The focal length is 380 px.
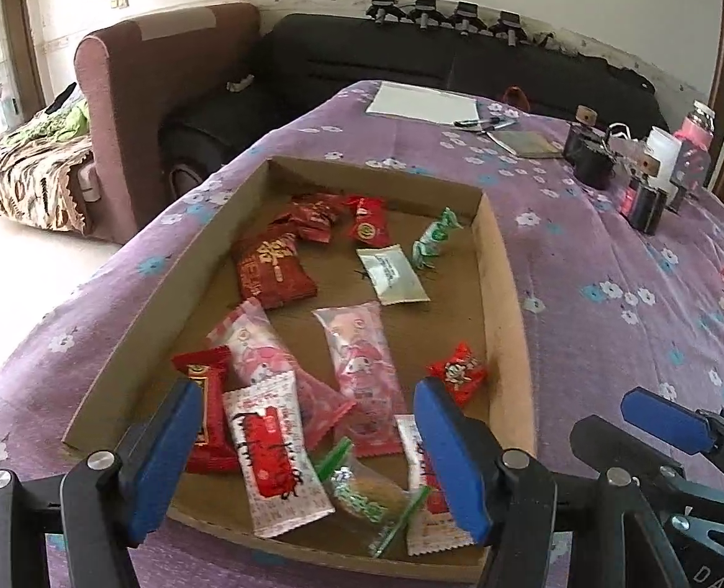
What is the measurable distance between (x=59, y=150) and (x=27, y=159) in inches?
8.53

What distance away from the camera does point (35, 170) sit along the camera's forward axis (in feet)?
3.92

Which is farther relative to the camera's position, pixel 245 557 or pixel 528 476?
pixel 245 557

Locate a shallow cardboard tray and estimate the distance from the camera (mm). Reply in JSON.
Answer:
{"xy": [505, 273], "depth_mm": 248}

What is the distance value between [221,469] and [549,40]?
1884 millimetres

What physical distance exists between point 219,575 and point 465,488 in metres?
0.12

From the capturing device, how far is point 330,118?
51.5cm

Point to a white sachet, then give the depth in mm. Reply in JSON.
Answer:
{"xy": [392, 276], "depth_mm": 260}

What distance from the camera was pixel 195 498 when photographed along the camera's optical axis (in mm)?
152

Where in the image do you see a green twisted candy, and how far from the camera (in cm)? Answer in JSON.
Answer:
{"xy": [436, 239], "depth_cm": 29.8}

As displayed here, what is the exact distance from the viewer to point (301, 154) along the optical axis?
413 millimetres

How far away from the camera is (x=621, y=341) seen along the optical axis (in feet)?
0.86

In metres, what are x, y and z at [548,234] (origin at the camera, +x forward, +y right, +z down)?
(0.353, 0.191, -0.058)

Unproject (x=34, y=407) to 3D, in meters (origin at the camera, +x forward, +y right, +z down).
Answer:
(0.157, -0.189, 0.070)

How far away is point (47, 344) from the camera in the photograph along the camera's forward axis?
191 millimetres

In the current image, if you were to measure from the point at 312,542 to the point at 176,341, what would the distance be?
0.477ft

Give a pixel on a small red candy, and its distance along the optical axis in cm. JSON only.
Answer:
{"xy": [457, 372], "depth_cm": 20.9}

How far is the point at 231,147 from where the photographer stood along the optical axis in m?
1.23

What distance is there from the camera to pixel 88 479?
0.06 meters

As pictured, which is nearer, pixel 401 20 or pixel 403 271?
pixel 403 271

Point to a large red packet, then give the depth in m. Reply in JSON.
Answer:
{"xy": [274, 267], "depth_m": 0.252}

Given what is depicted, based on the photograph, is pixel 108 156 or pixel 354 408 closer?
pixel 354 408
